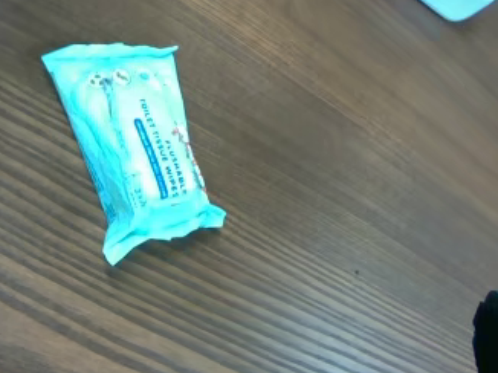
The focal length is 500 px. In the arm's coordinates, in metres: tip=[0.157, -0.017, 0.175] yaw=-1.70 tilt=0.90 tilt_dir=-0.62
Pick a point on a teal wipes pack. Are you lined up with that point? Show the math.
Teal wipes pack: pixel (116, 81)
Where the gripper would land if lowered straight down: (22, 308)
Error right in the picture ≈ 0.030 m
Error up in the picture ≈ 0.124 m
Picture right, in the arm's axes = (cos(yaw), sin(yaw)) = (cos(-1.70), sin(-1.70)) = (-0.129, -0.992)
Picture up, in the arm's axes = (-sin(yaw), cos(yaw)) = (0.992, -0.129)
Move = error right × picture right + error up × picture up = 0.030 × (-0.129, -0.992) + 0.124 × (0.992, -0.129) = (0.119, -0.046) m
Target = tip + move = (0.157, -0.017) + (0.119, -0.046) = (0.276, -0.063) m
Distance to move = √(0.119² + (-0.046)²) = 0.128 m
Lined up (within 0.02 m)? 0.128 ≥ 0.02, so no
